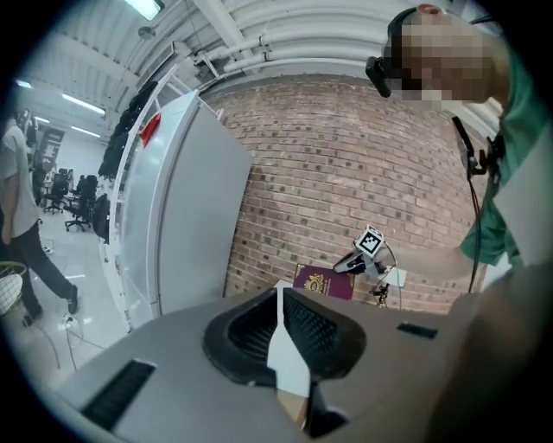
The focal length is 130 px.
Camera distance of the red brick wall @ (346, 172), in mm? 723 millimeters.
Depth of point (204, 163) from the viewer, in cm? 49.6 centimeters.
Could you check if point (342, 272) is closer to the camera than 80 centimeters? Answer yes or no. Yes.
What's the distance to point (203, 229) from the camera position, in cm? 58.7 centimeters.
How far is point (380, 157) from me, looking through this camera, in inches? 25.9 inches.
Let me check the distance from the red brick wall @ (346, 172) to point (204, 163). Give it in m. 0.782 meters.
